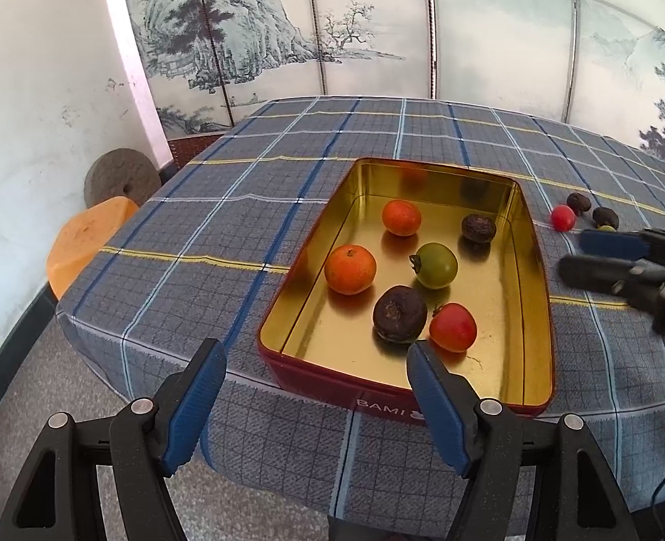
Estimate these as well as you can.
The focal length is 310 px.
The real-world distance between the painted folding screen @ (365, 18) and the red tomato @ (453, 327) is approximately 111.5 cm.
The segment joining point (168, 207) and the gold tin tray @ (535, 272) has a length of 42.9 cm.
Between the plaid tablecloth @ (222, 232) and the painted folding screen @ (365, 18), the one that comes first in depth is the plaid tablecloth.
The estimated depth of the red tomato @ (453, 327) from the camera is 19.3 cm.
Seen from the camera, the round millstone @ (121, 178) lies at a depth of 127.4 cm.
